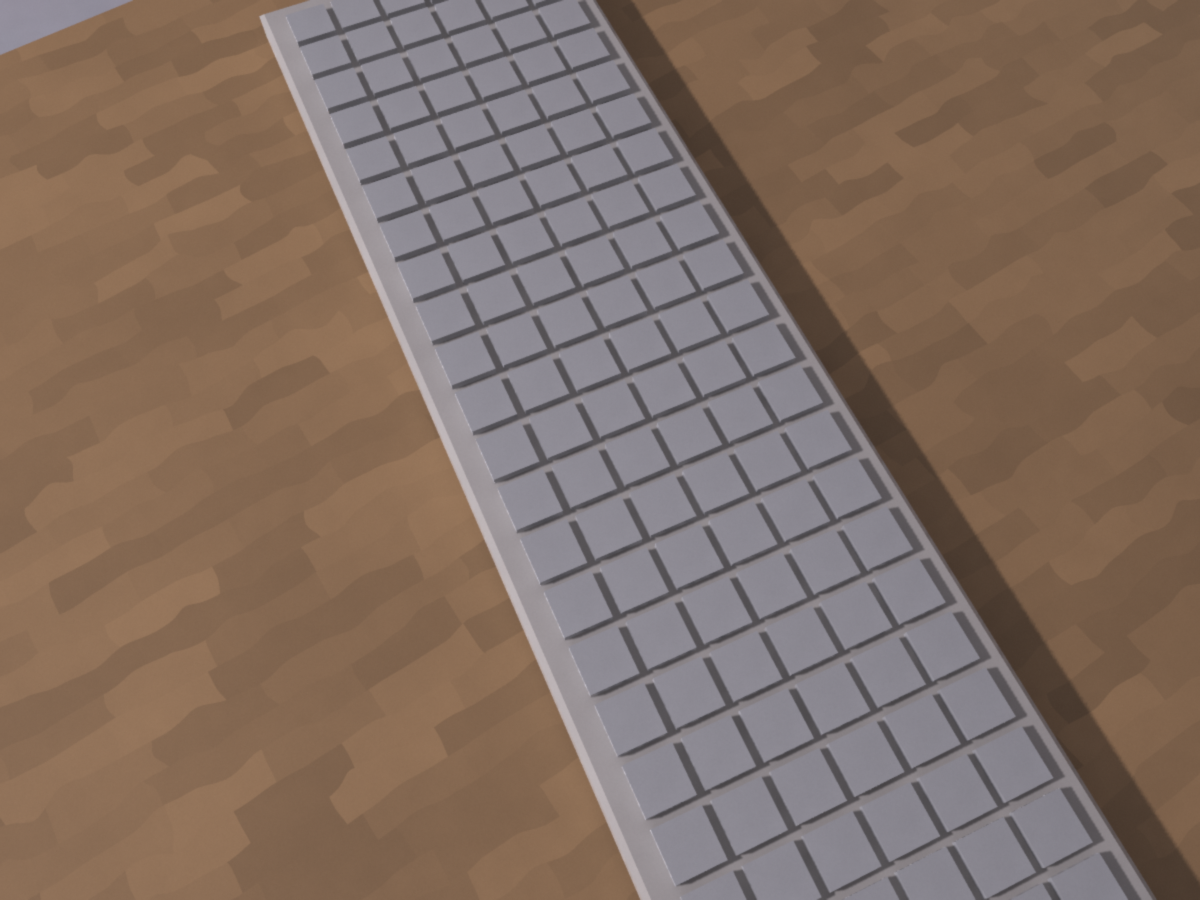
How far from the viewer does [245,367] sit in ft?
1.237

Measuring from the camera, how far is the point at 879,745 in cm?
30.6

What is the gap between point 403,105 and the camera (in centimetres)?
40.7

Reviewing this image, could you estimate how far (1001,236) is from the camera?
404 mm

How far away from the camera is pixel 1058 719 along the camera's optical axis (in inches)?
12.83

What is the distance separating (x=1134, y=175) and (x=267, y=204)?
0.340m

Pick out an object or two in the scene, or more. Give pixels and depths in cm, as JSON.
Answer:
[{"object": "keyboard", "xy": [677, 480], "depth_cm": 34.1}]

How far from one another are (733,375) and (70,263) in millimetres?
250

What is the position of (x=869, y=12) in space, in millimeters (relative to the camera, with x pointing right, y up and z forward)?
(116, 188, 454)

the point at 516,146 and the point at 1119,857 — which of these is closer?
the point at 1119,857

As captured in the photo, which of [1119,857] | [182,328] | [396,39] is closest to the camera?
[1119,857]

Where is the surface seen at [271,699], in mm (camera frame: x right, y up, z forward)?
(-102, -77, 327)

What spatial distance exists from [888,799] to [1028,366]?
168mm

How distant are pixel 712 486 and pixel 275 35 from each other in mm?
260

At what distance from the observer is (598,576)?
0.330 m

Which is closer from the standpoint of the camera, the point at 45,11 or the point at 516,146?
the point at 516,146

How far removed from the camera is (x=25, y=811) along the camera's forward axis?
12.30 inches

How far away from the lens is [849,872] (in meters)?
0.291
